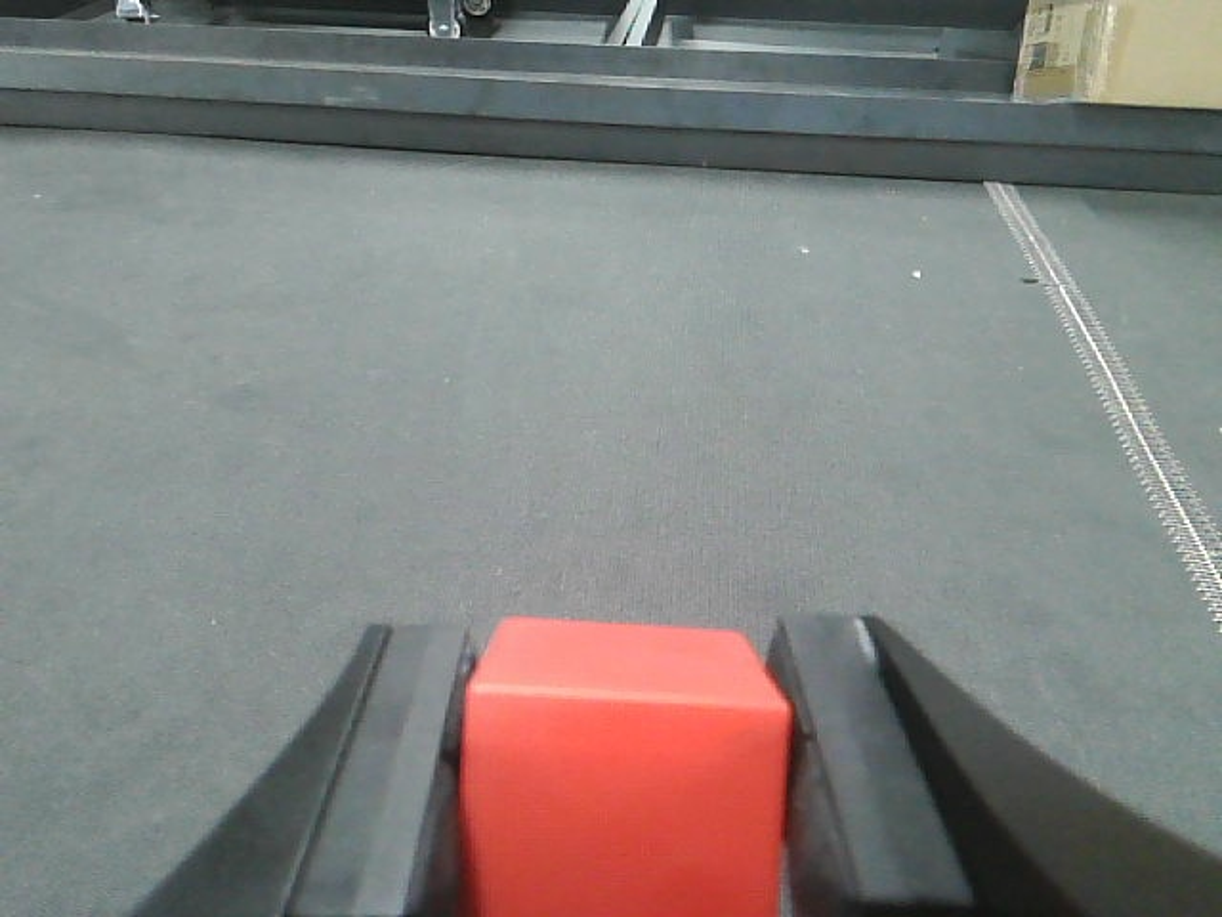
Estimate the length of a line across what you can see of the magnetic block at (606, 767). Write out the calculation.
Real size ≈ 3.2 cm
Edges: (463, 767), (785, 767)
Apparent size = 785 - 463 = 322 px
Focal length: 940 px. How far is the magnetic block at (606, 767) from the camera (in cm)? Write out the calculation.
Distance = focal length · real size / apparent size = 940 · 3.2 / 322 = 9.3 cm
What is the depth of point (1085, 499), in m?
0.550
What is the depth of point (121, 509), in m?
0.527
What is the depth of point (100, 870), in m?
0.360
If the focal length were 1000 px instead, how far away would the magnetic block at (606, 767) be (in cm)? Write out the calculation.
Distance = focal length · real size / apparent size = 1000 · 3.2 / 322 = 9.9 cm
